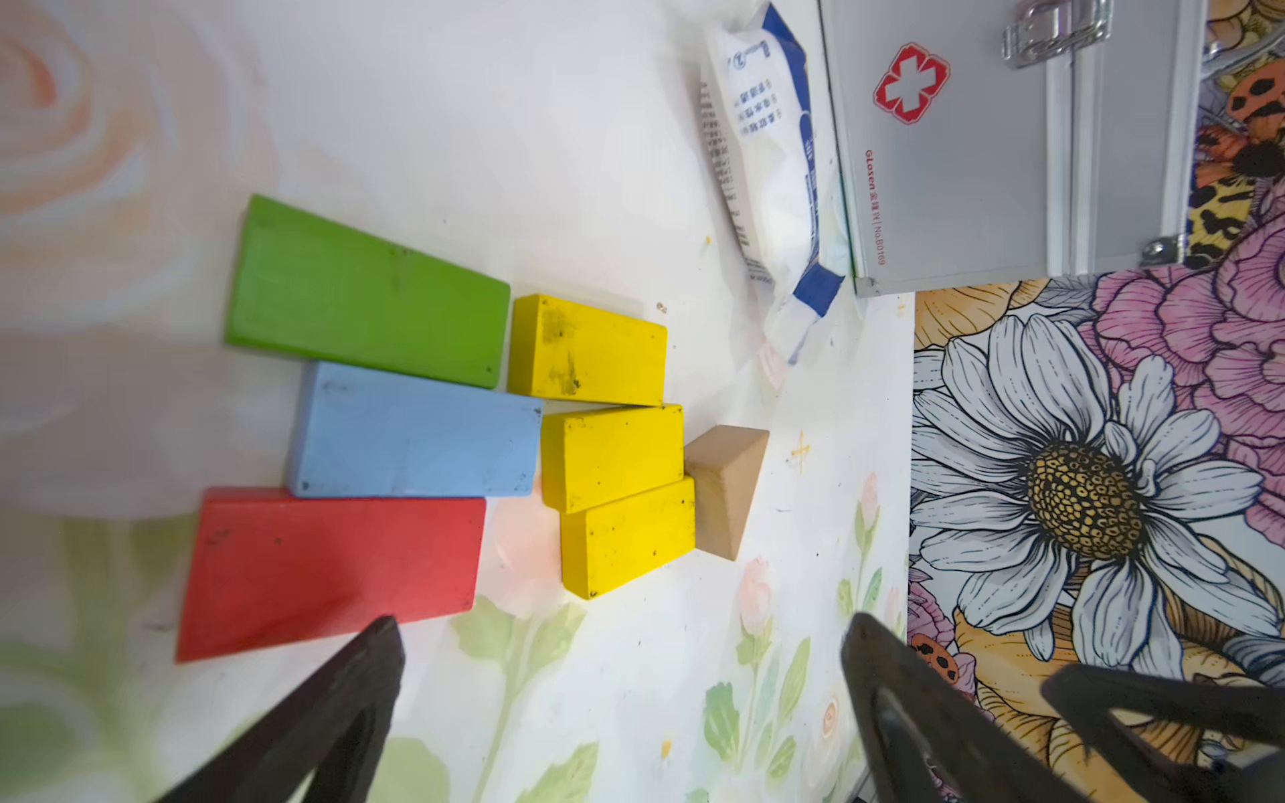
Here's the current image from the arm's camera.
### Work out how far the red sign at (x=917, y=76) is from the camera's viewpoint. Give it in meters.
About 0.274 m

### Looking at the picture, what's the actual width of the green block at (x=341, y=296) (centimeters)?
About 3.0 cm

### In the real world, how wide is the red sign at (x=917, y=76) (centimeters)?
About 3.2 cm

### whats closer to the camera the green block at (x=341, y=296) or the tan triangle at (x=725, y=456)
The green block

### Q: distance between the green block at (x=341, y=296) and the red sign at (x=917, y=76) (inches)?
About 13.2 in

